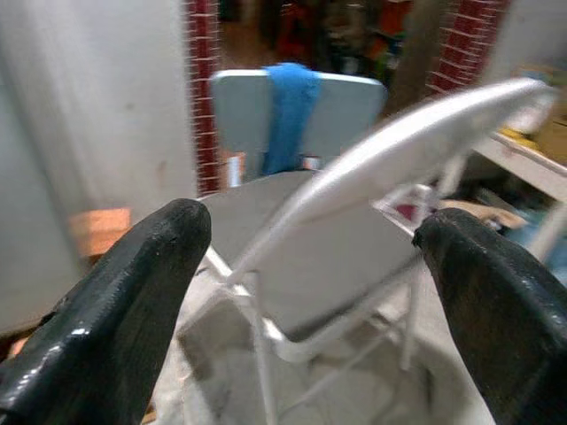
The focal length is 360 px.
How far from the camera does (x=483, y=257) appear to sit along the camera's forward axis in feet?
0.24

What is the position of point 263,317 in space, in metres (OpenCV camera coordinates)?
(-0.028, 0.155, 0.509)

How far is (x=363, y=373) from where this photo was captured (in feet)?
2.92

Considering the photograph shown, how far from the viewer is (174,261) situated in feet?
0.24

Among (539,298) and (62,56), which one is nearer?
(539,298)

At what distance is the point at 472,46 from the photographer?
117.4 cm

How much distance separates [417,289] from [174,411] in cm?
58.4

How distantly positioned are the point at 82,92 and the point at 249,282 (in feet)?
2.29

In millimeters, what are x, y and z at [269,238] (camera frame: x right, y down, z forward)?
(-14, 31, 359)

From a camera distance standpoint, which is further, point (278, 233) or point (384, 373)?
point (384, 373)

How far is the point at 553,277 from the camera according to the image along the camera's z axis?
0.07 metres

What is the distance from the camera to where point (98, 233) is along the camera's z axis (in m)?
0.92

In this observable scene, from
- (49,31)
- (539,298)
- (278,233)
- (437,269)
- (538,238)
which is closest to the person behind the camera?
(539,298)

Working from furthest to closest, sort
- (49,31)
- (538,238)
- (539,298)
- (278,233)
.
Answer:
(538,238) → (49,31) → (278,233) → (539,298)

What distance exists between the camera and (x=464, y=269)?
79mm

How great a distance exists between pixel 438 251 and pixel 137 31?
0.95 metres

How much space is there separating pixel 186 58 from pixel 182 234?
0.93 m

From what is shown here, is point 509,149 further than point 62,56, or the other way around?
point 509,149

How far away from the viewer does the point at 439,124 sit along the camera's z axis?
0.971ft

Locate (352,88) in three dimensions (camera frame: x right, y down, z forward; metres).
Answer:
(0.144, -0.251, 0.754)

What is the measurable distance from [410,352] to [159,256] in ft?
3.33

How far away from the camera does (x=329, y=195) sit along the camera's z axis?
29.6 cm

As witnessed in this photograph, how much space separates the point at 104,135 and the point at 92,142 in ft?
0.11
